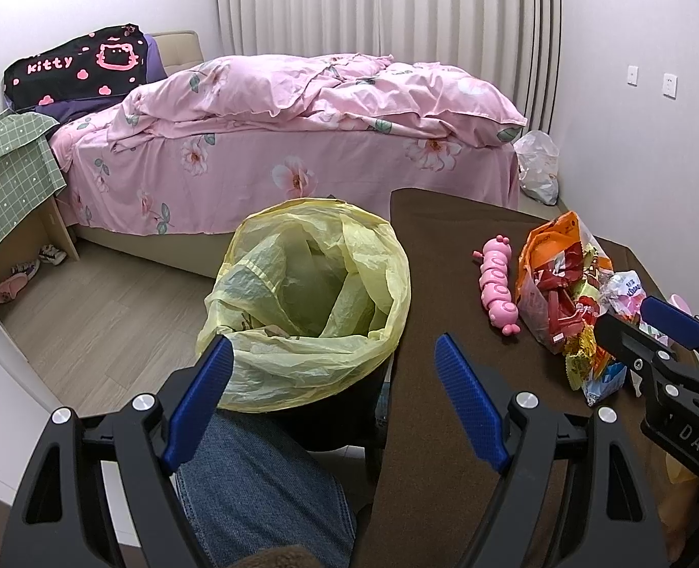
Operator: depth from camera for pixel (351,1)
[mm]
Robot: around 1598 millimeters
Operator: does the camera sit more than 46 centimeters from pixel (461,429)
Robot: no
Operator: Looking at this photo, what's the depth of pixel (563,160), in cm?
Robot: around 157.6 centimeters
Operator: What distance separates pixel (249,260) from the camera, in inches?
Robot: around 14.3 inches
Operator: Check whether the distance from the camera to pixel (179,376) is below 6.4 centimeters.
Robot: no
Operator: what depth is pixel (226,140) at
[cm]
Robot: around 66.6 centimeters
